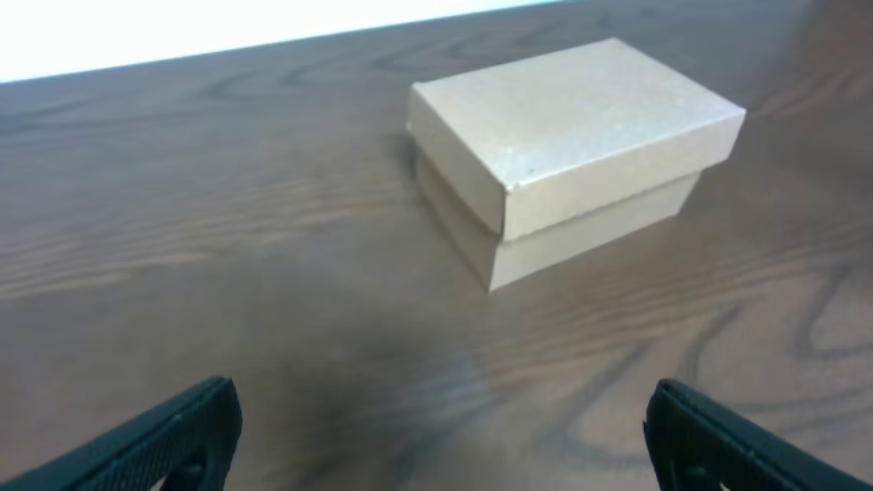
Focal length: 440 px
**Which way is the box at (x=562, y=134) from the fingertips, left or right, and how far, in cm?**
right 7.9

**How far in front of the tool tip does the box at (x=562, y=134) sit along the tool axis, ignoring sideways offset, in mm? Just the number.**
215

